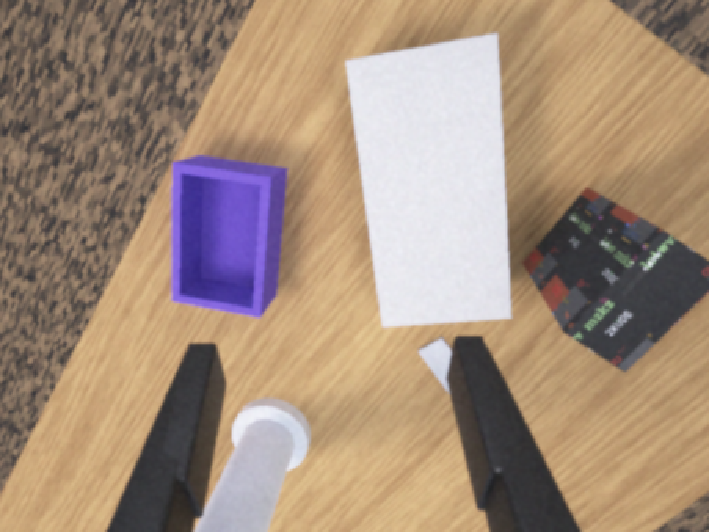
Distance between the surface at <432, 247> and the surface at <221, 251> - 22 centimetres
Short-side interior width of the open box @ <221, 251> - 7 centimetres
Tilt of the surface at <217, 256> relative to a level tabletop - 0 deg
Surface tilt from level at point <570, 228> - 90 deg
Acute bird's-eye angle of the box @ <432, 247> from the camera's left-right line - 82 deg
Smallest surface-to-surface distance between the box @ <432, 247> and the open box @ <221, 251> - 8 centimetres
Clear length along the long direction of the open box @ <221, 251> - 12 centimetres
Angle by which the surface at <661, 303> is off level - 0 deg
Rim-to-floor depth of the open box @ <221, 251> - 5 centimetres
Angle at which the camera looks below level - 70 deg
